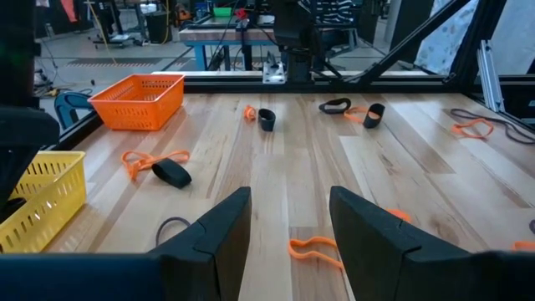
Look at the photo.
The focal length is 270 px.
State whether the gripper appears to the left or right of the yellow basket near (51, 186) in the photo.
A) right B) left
A
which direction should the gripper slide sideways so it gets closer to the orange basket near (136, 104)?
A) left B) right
A
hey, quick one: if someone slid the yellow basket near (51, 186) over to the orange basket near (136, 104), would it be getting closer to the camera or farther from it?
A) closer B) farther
B
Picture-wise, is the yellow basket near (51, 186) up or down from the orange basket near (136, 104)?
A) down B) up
A
